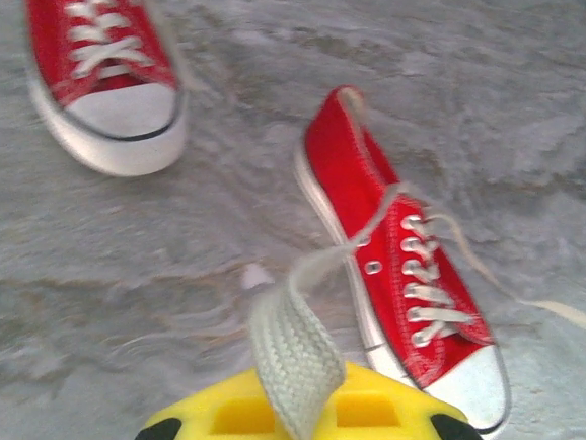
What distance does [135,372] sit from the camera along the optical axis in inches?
9.15

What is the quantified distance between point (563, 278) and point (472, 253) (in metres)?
0.099

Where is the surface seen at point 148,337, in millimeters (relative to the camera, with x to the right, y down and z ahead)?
(-88, 72, 242)

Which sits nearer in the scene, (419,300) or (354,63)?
(419,300)

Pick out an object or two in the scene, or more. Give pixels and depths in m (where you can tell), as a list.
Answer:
- grey marbled tabletop [534, 103]: 0.449 m
- flat white lace [289, 352]

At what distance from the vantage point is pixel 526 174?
0.399 m

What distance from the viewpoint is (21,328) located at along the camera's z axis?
0.735 feet

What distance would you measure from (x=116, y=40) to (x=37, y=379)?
213mm

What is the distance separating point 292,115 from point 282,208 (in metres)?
0.089

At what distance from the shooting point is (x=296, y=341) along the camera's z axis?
67 millimetres

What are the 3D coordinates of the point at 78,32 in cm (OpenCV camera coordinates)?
(-13.9, -12.2, 25.8)

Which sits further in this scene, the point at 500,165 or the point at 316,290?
the point at 500,165

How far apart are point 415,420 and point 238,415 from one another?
1.23 inches

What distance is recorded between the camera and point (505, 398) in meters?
0.249

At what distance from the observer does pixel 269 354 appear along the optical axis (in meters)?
0.064

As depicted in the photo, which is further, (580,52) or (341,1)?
(580,52)

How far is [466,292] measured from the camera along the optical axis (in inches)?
11.35

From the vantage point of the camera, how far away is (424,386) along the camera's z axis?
241mm
